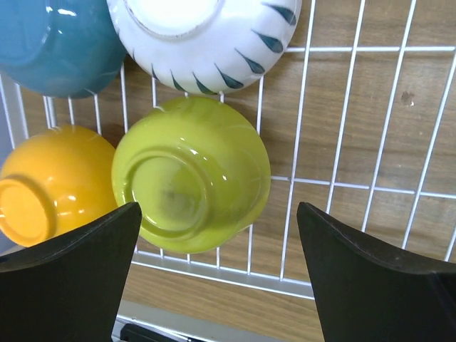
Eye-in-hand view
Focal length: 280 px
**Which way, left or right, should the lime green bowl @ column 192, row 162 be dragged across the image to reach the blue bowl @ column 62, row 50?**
left

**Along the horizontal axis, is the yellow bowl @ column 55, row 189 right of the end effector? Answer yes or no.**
no

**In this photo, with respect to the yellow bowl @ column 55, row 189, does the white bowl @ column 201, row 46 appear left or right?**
right

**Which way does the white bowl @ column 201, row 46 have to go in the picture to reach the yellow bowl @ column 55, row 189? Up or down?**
down

